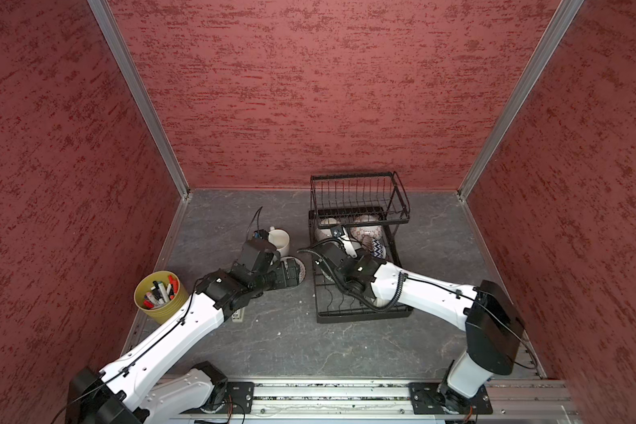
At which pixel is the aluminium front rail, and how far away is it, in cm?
(507, 399), 76.6 cm
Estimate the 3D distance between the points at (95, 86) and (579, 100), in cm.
125.2
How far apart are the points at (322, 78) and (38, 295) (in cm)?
88.6
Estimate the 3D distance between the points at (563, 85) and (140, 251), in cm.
133.5
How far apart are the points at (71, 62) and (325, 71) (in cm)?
64.2
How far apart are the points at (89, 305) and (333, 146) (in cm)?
88.3
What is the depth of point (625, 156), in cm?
63.1
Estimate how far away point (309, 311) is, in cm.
90.4
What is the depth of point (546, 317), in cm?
84.4
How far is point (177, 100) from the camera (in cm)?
97.1
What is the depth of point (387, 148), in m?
1.106
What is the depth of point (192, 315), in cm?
48.9
